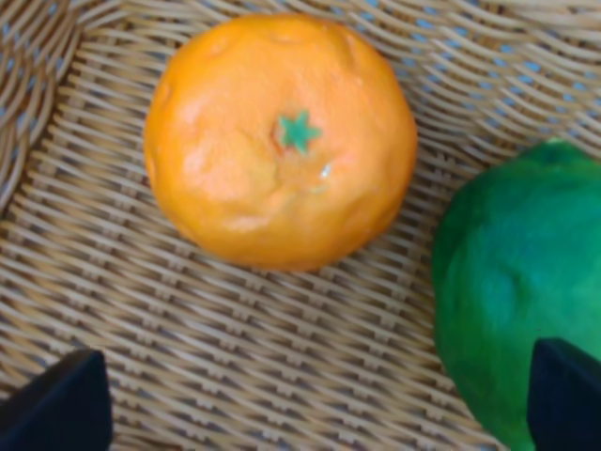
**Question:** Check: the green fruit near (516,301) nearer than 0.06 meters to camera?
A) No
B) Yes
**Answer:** A

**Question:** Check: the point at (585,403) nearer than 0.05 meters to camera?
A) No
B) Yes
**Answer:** A

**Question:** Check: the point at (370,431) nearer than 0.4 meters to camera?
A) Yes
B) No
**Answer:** A

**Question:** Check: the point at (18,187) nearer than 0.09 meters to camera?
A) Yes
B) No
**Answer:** B

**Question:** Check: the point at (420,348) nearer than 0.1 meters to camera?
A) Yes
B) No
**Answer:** B

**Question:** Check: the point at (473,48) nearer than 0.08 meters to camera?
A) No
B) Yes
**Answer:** A

